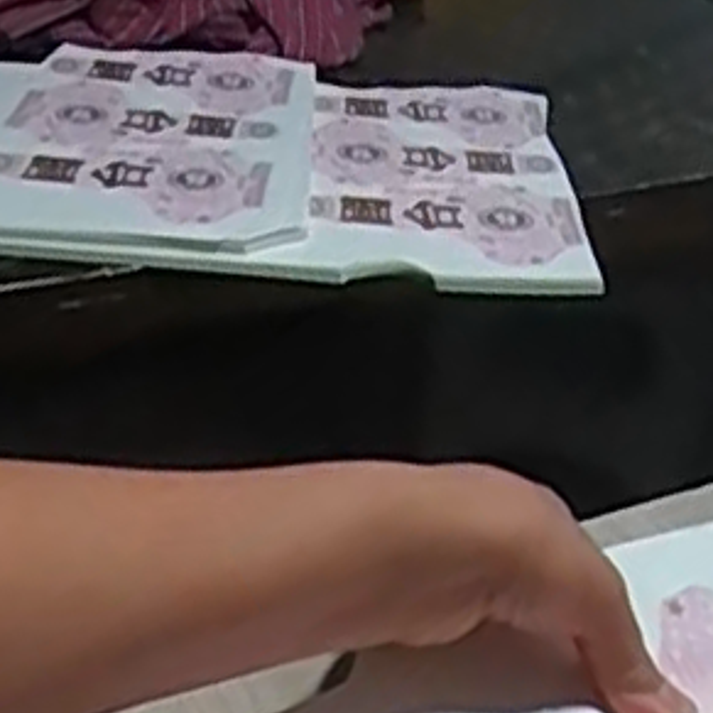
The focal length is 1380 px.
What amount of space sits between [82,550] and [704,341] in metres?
0.826

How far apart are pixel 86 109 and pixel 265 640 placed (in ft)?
1.550

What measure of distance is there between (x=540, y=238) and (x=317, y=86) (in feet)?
0.762

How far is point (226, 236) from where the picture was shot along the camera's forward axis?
66.3cm

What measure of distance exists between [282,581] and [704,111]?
610 mm

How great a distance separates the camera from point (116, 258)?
643 millimetres

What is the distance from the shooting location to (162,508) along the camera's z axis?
1.177ft

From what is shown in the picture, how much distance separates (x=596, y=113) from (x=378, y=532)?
1.803 feet

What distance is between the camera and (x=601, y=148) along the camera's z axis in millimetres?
824

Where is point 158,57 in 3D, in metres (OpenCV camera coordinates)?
(-0.126, -0.190, 0.869)

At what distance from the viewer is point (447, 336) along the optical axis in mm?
1052

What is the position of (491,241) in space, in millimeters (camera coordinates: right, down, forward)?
(68, -58, 693)

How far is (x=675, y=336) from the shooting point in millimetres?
1079

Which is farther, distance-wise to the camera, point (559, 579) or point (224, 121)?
point (224, 121)

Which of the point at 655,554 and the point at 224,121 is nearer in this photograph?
the point at 655,554

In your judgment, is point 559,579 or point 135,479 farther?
point 559,579

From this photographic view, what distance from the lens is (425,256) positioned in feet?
2.226

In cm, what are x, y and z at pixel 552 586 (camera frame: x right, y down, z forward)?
(6.1, 7.1, 43.0)

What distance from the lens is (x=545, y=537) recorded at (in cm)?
42.2

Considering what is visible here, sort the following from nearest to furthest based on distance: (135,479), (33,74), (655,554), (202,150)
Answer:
(135,479) < (655,554) < (202,150) < (33,74)

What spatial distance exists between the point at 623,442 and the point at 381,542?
2.557 ft

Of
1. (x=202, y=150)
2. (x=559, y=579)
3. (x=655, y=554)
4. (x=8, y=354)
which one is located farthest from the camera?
(x=202, y=150)

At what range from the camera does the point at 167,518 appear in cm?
35.8
